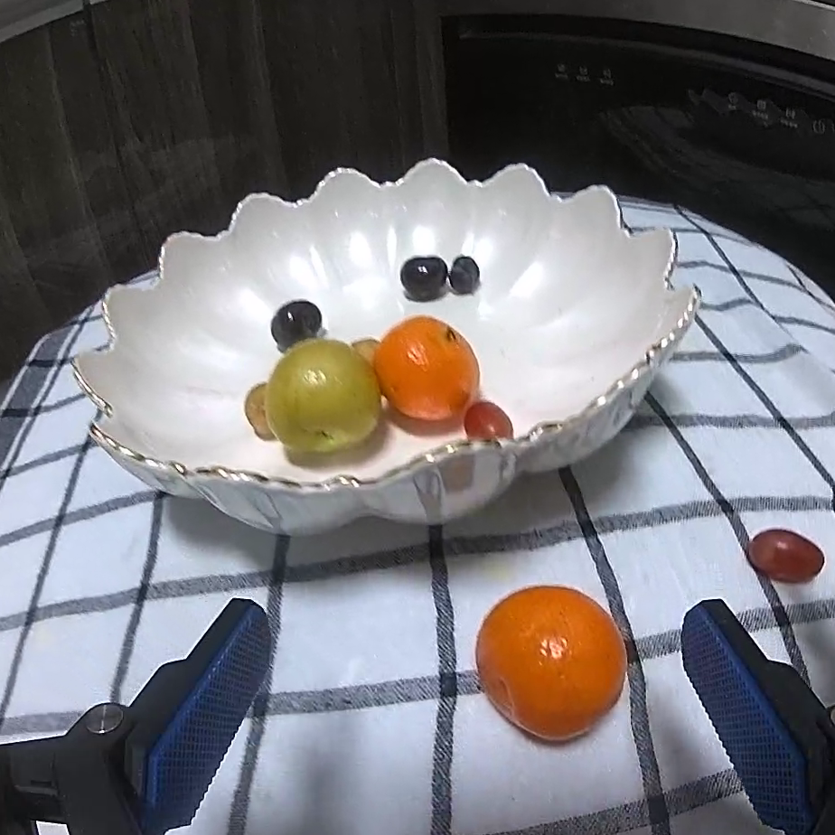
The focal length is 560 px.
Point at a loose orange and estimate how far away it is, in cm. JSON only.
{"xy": [550, 661], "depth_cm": 13.5}
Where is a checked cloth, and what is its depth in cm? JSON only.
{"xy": [338, 705], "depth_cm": 16.2}
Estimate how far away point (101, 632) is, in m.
0.18
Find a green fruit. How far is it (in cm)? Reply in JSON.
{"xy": [321, 396], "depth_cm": 20.5}
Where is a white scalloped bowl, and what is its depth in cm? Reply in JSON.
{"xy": [573, 342], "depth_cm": 27.9}
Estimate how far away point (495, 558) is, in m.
0.20
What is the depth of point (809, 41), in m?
0.30
